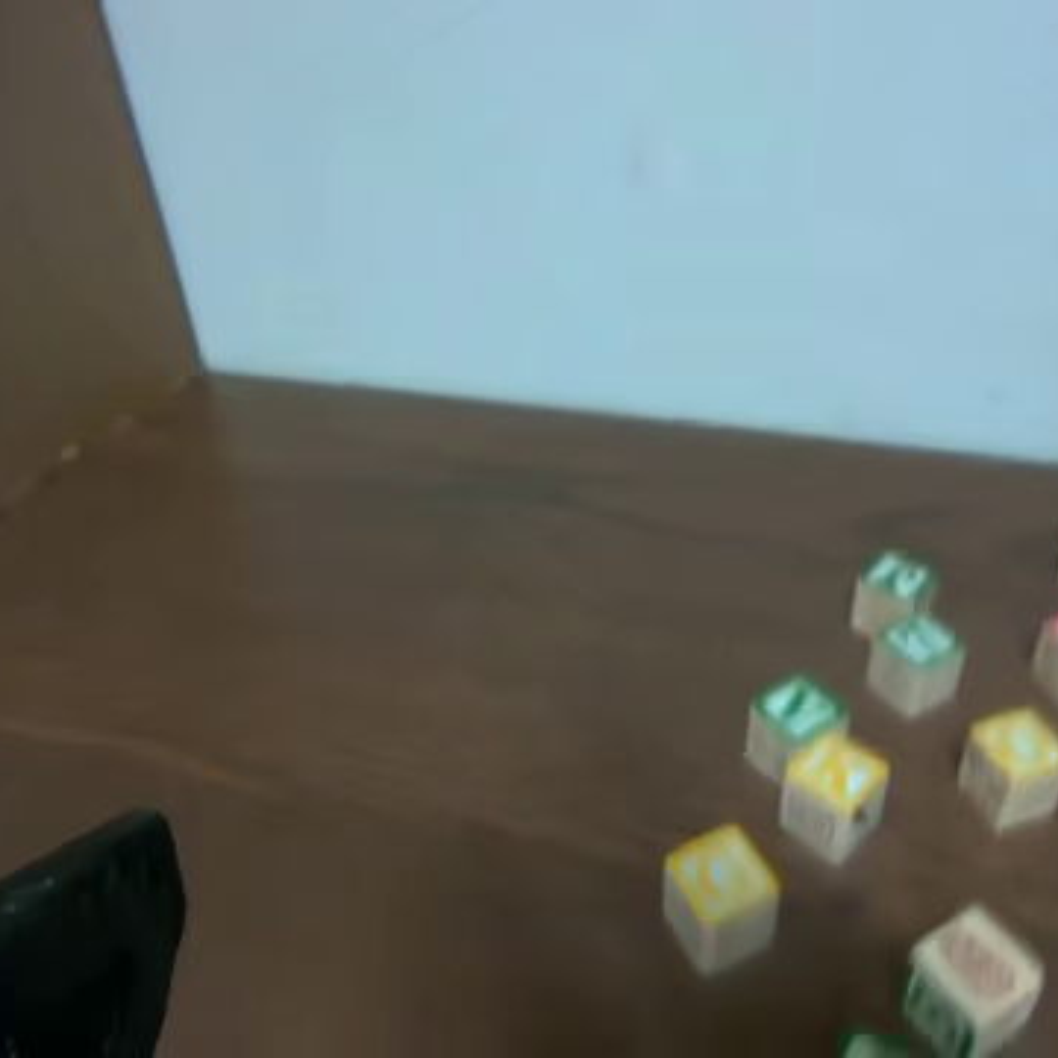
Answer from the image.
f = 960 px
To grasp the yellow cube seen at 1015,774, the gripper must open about 1.6 in.
